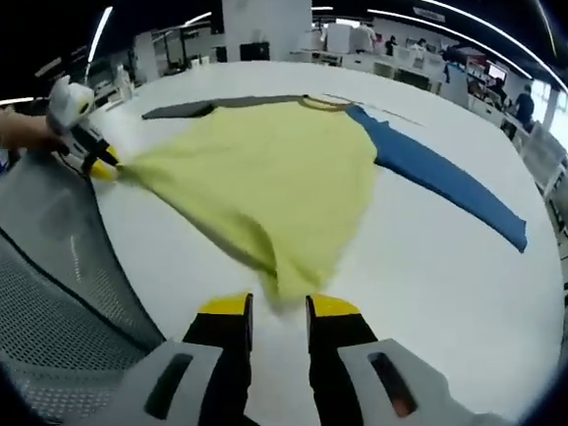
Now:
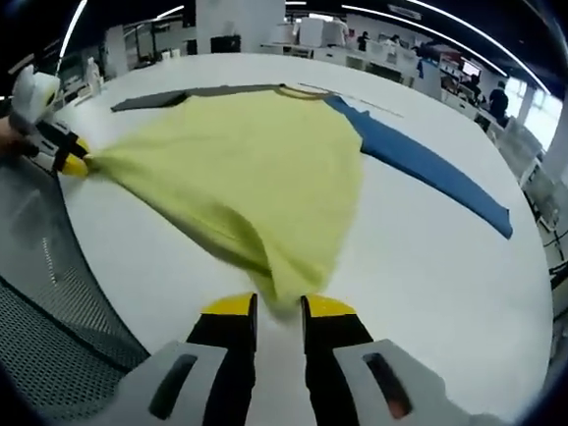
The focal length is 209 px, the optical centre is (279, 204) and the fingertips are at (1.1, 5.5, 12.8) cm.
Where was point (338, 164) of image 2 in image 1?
[351, 175]
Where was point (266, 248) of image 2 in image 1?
[275, 253]
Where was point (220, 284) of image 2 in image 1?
[233, 283]
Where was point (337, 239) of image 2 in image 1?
[339, 247]
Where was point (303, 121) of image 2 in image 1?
[322, 132]
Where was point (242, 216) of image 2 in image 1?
[257, 223]
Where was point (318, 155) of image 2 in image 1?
[333, 167]
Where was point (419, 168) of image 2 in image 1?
[432, 179]
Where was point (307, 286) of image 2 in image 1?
[308, 288]
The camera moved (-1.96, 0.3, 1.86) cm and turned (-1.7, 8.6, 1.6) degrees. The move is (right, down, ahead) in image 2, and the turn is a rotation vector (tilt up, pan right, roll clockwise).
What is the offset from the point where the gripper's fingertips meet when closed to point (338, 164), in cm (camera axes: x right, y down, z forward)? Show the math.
Same point in image 1: (351, 175)
Lens distortion: small
With the camera's turn undone = (351, 175) rotated by (1.7, -8.6, -1.6) degrees = (317, 168)
Shift in x = 317 − 338 = -21 px
Pixels from centre = 317 − 279 = 38 px
Depth = (focal length × move right − pixels from centre × move ahead) / shift = (209 × (-1.96) − 38 × 1.86) / (-21) = (-409.64 − 70.68) / (-21) = -480.32 / (-21) = 22.9 cm
Right of the camera ≈ 6.7 cm
Down from the camera ≈ -4.5 cm
Offset = (right, down, depth) − fingertips = (6.7, -4.5, 22.9) − (1.1, 5.5, 12.8) = (5.6, -10.0, 10.1) cm
Between the fingers? no
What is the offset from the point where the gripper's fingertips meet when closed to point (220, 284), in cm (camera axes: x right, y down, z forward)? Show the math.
Same point in image 1: (233, 283)
Lens distortion: too large to triangulate
Depth ≈ 13.6 cm
Right of the camera ≈ -4.2 cm
Down from the camera ≈ 5.7 cm
Offset = (right, down, depth) − fingertips = (-4.2, 5.7, 13.6) − (1.1, 5.5, 12.8) = (-5.3, 0.2, 0.8) cm
Between the fingers? no
